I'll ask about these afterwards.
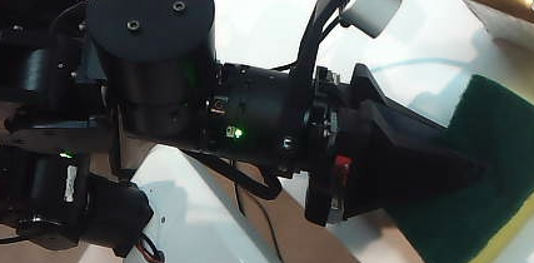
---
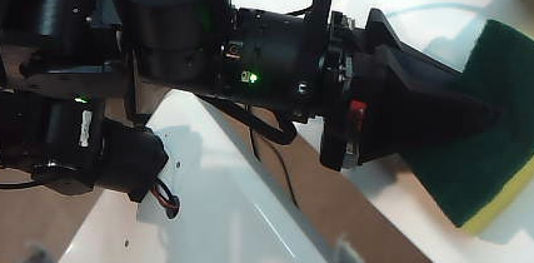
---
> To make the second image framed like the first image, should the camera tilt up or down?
up
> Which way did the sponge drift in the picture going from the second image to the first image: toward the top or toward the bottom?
toward the bottom
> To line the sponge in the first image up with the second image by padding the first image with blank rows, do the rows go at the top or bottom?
bottom
